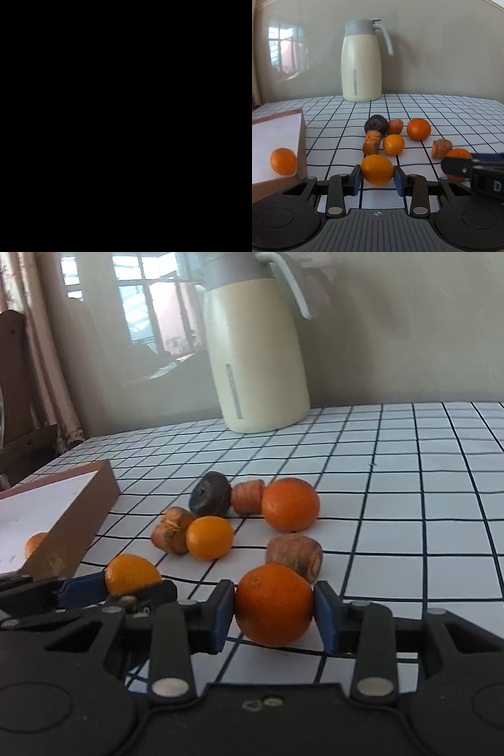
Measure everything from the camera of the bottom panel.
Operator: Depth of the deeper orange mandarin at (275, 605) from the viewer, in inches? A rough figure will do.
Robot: about 5 in
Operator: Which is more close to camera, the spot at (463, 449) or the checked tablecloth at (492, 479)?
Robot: the checked tablecloth at (492, 479)
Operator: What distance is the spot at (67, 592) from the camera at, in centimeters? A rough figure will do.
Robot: about 18 cm
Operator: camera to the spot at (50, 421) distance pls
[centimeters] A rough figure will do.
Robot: about 77 cm
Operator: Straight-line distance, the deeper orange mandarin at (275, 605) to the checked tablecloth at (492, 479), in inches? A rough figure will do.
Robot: about 10 in
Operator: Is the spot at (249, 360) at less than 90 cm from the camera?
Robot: yes
